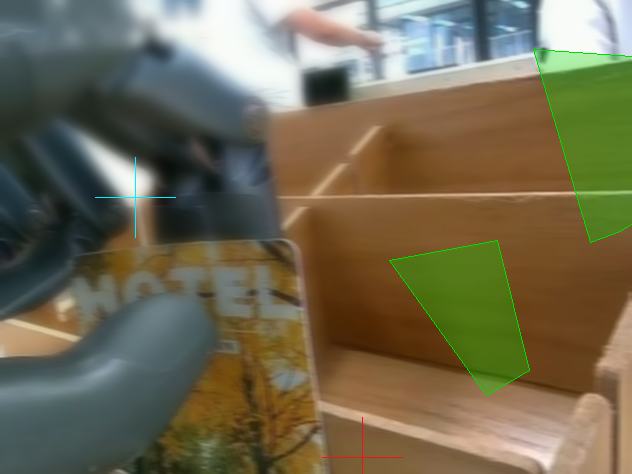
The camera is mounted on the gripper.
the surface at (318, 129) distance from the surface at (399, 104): 40 mm
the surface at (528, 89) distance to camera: 214 mm
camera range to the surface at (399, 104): 241 mm
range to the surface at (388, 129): 246 mm
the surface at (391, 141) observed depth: 247 mm
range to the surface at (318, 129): 265 mm
